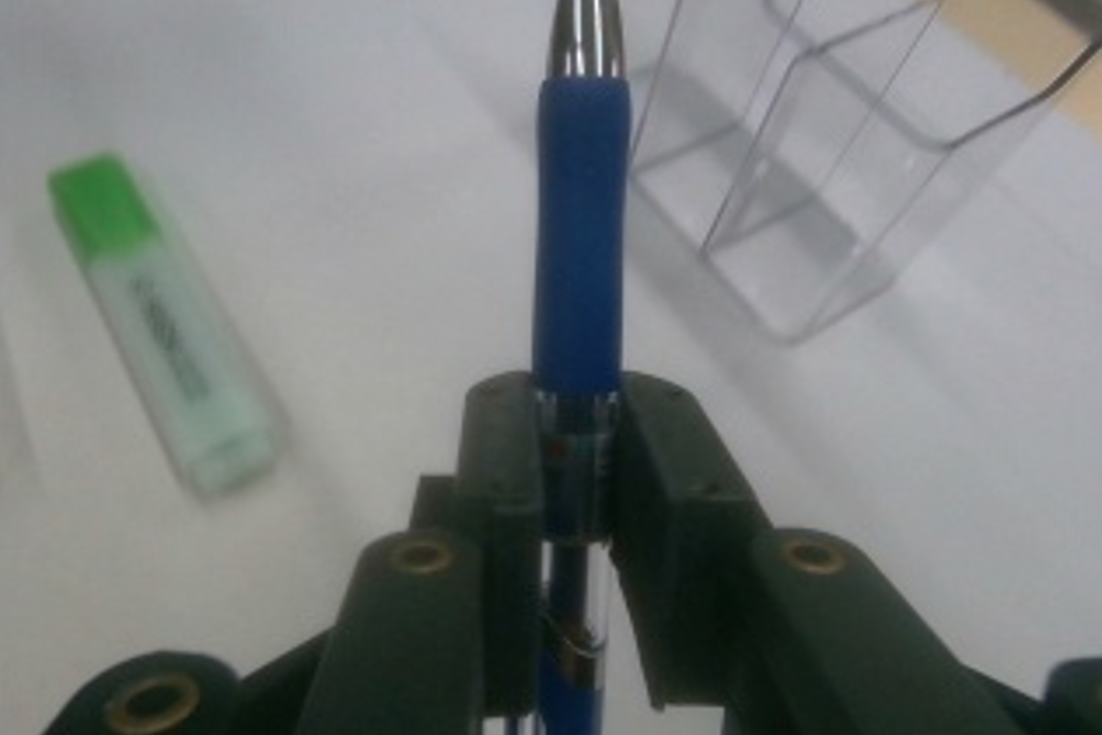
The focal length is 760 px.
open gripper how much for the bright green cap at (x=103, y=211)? 2.2 cm
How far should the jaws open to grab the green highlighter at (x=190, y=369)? 2.8 cm
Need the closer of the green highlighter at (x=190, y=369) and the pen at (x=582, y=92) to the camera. the pen
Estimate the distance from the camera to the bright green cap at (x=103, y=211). 23.1 cm
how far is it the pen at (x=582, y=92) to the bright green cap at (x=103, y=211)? 20.4 cm
